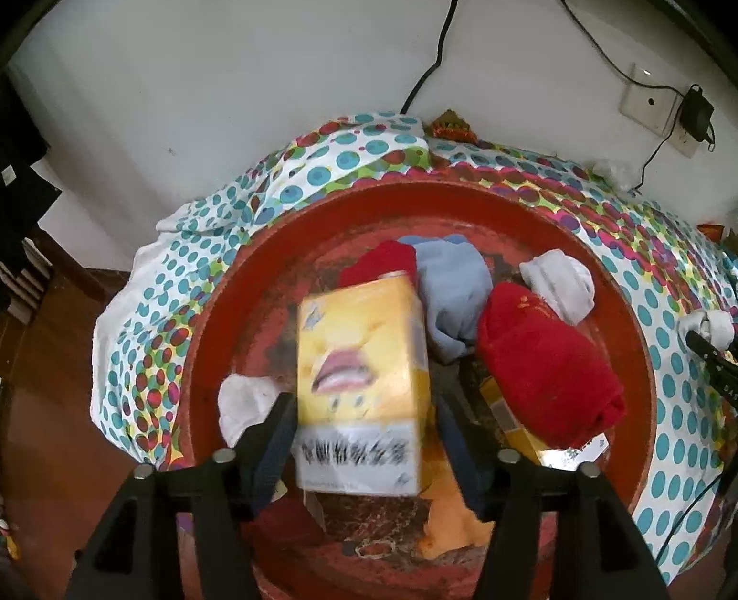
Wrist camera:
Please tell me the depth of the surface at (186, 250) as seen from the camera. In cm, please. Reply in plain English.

The camera sees the surface at (186, 250) at a depth of 46.1 cm.

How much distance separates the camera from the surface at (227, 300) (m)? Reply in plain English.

Measured from the camera, the surface at (227, 300) is 0.186 m away.

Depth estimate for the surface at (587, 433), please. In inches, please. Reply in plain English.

The depth of the surface at (587, 433) is 3.5 in.

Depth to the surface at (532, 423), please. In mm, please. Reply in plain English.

The surface at (532, 423) sits 113 mm from the camera.

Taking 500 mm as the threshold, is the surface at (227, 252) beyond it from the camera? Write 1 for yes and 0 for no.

0

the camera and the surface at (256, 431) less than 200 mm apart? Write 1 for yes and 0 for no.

1

